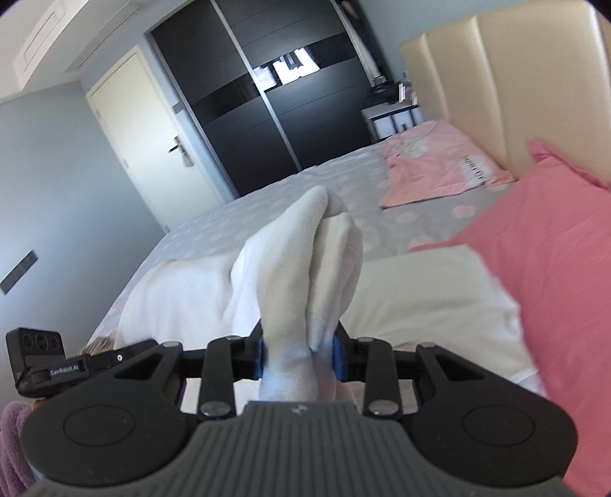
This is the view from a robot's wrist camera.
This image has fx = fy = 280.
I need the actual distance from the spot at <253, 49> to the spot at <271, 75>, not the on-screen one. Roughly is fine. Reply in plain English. The Euclidean distance from the spot at <253, 49> to the spot at <271, 75> measures 30 cm.
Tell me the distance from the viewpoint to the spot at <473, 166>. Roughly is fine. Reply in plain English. From the lens, the spot at <473, 166> is about 79 cm away.
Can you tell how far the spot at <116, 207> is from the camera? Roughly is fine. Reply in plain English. In camera coordinates, the spot at <116, 207> has a depth of 241 cm.
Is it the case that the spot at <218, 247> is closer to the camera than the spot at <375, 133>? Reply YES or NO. YES.
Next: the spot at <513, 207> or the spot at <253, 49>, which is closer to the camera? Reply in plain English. Checking the spot at <513, 207> against the spot at <253, 49>, the one with less depth is the spot at <513, 207>.
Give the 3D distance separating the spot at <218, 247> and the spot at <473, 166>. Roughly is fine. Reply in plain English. Measured in 3D, the distance from the spot at <218, 247> to the spot at <473, 166> is 111 cm.
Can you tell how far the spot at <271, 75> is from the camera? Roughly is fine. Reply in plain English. The depth of the spot at <271, 75> is 211 cm.
